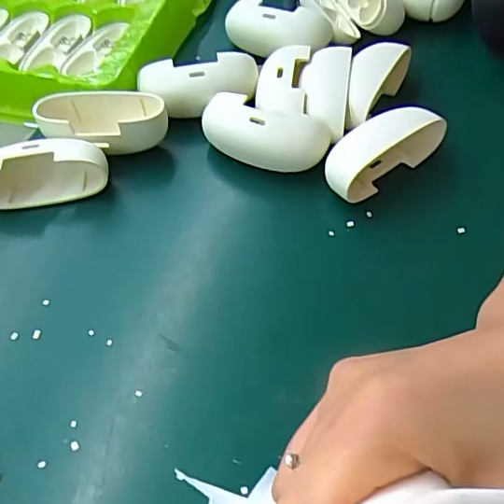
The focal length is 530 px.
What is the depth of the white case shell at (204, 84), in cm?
30.4
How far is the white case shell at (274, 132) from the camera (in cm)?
28.1
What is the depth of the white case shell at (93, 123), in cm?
29.2
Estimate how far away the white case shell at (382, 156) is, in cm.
27.5
